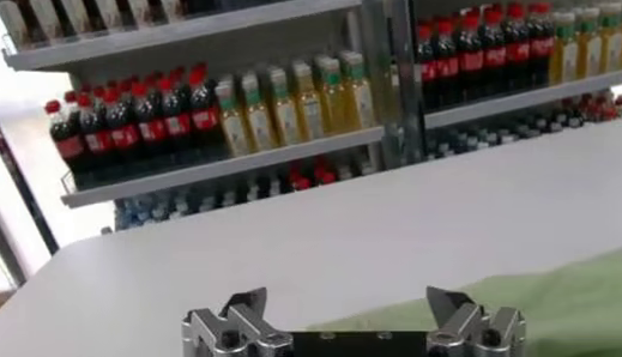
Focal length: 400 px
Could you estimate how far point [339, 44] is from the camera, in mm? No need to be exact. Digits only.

1375

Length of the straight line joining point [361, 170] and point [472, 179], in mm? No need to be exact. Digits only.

738

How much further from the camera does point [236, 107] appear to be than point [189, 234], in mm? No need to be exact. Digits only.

550

